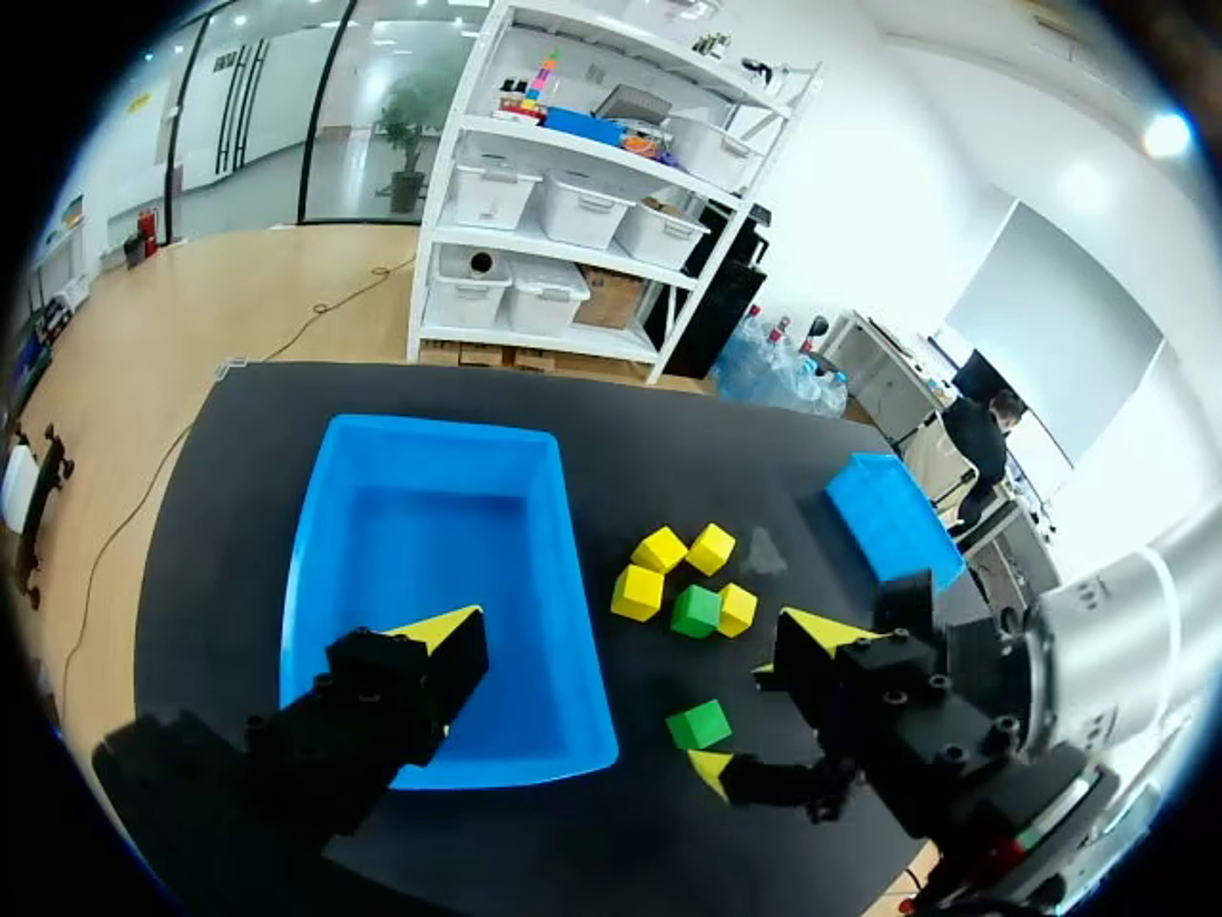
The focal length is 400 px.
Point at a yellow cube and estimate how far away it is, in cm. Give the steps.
Position in the image: (711, 549)
Opposite edges: (697, 568), (724, 532)
Size in pixels = √((724 − 697)² + (568 − 532)²) = 45 px
Real size ≈ 4.1 cm
Distance = focal length × real size ÷ size in pixels = 400 × 4.1 ÷ 45 = 36.4 cm
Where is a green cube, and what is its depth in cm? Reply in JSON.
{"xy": [697, 726], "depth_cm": 22.7}
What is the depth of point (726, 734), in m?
0.228
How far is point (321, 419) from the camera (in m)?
0.293
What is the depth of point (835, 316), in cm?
236.9
